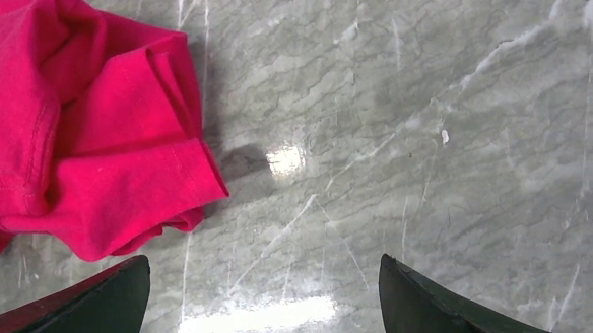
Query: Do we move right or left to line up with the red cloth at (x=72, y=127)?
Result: Left.
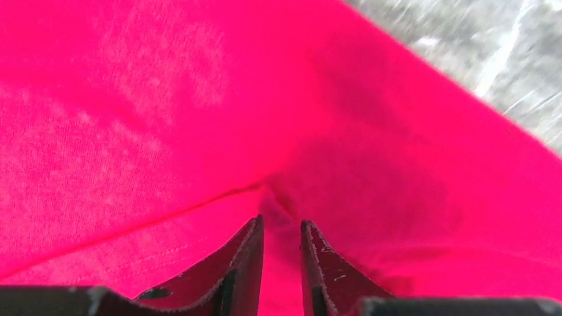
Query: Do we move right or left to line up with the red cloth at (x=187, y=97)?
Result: Left.
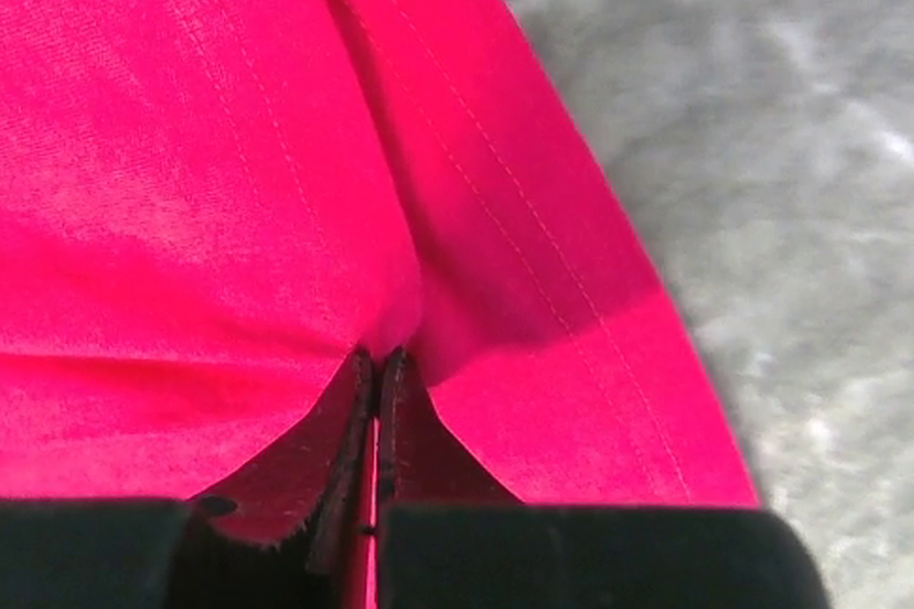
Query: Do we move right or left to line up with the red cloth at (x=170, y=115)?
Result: Left.
